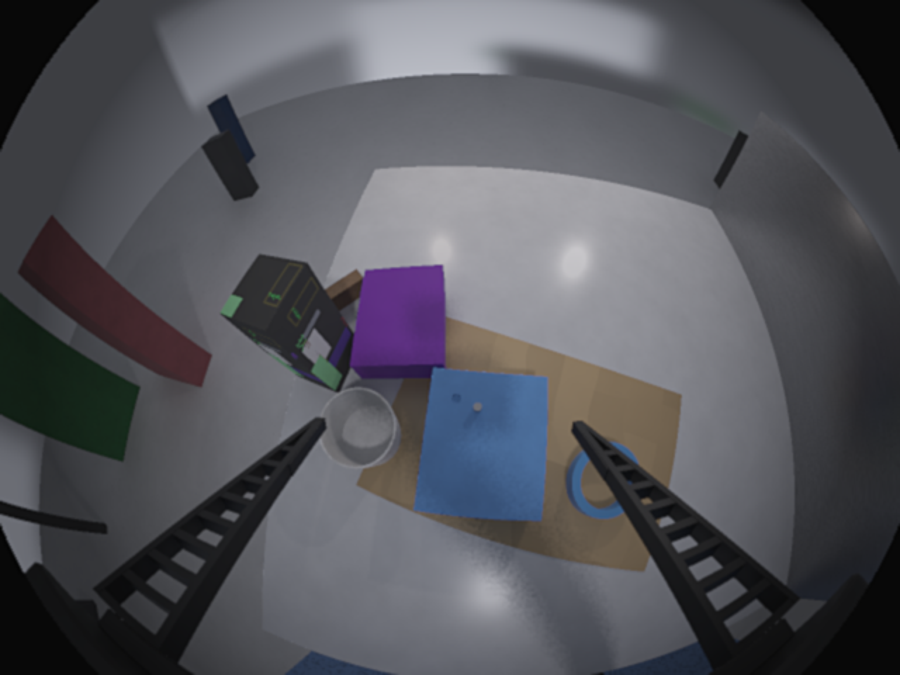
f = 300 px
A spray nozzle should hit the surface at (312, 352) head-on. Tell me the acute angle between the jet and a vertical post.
approx. 90°
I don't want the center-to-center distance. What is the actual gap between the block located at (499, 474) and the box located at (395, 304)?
approx. 0.6 centimetres
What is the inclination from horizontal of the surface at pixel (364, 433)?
approx. 0°
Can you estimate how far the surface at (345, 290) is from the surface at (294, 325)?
approx. 17.6 centimetres
